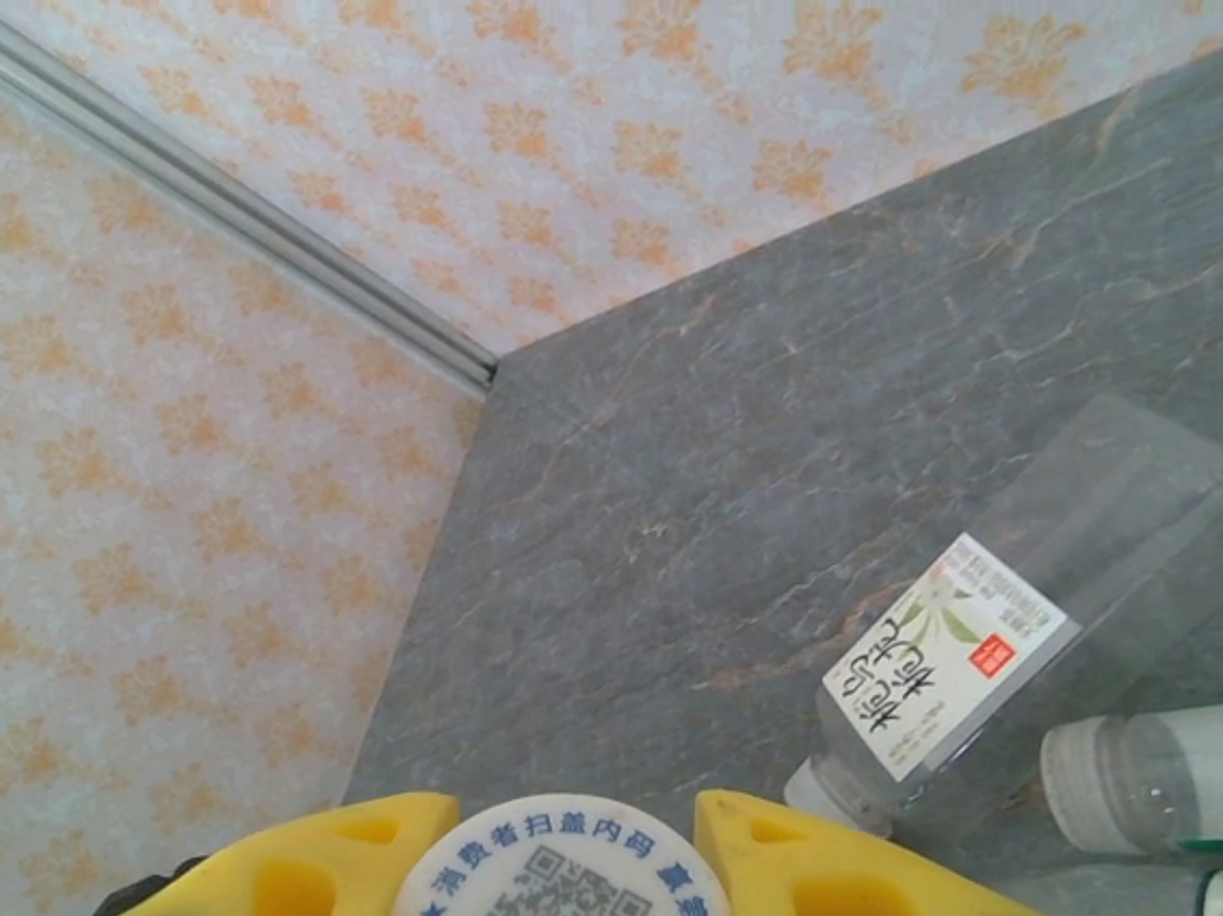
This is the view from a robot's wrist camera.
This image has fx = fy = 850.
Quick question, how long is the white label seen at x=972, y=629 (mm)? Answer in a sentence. The true length of the white label seen at x=972, y=629, not its pixel size, is 79 mm.
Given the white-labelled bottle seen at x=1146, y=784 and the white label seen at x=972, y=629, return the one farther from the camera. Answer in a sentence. Of the white-labelled bottle seen at x=1146, y=784 and the white label seen at x=972, y=629, the more remote from the camera is the white label.
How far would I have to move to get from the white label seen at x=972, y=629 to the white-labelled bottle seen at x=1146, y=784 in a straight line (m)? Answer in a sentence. As the crow flies, the white label seen at x=972, y=629 to the white-labelled bottle seen at x=1146, y=784 is 0.070 m.
